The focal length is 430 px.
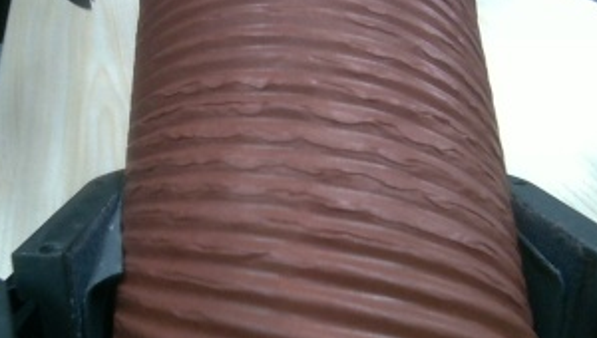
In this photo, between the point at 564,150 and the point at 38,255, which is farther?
the point at 564,150

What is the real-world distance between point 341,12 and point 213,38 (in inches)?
0.76

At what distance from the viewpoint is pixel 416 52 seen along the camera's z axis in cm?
6.8

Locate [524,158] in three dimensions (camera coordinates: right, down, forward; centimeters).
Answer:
(13.7, -0.7, 27.4)

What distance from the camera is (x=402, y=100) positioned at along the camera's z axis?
6.3 centimetres

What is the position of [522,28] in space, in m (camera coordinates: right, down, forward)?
(0.209, -0.132, 0.421)

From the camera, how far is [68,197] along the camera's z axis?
0.660ft

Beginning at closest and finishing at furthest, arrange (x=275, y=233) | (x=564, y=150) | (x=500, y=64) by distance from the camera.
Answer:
1. (x=275, y=233)
2. (x=564, y=150)
3. (x=500, y=64)

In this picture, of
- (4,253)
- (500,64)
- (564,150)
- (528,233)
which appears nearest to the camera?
(528,233)

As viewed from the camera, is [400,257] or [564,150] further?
[564,150]

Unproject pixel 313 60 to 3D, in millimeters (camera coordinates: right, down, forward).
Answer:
(2, -15, 61)

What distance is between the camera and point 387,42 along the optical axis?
65 millimetres

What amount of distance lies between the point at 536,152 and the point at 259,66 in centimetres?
26.8

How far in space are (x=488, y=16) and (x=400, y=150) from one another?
0.434 m

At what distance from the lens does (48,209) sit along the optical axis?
0.195 m

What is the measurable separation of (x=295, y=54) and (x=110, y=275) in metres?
0.042

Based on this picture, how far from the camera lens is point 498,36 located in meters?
0.399

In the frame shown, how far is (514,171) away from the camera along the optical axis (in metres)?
0.263

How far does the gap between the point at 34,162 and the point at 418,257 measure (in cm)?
22.2

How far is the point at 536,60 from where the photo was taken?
37.5cm

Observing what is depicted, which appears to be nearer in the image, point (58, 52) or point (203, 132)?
point (203, 132)

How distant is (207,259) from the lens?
0.179 ft
